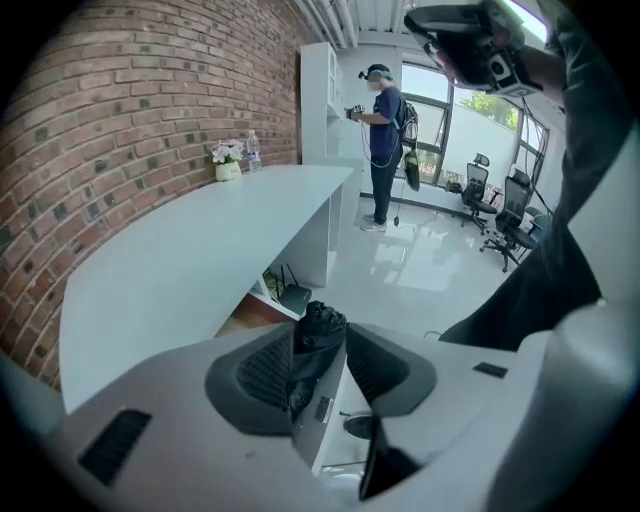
does the spot at pixel (x=284, y=214) exceed 0.1m in distance from the camera
yes
does the spot at pixel (x=196, y=183) exceed 0.3m in distance from the camera
yes
does the spot at pixel (x=420, y=263) exceed 0.55m in distance from the camera
yes
does the spot at pixel (x=444, y=199) exceed 5.2m in distance from the camera
no
